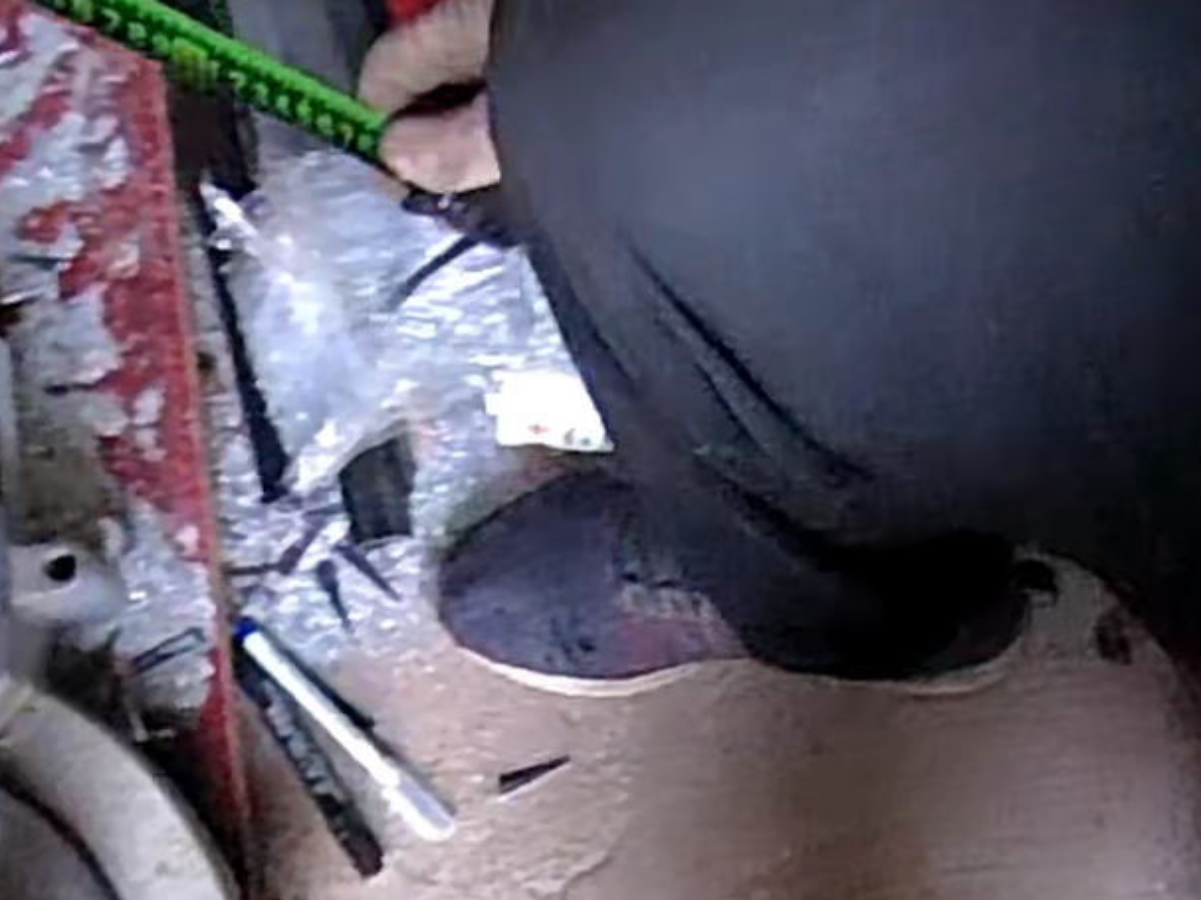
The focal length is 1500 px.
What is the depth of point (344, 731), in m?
0.737
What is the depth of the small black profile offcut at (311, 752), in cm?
73.3
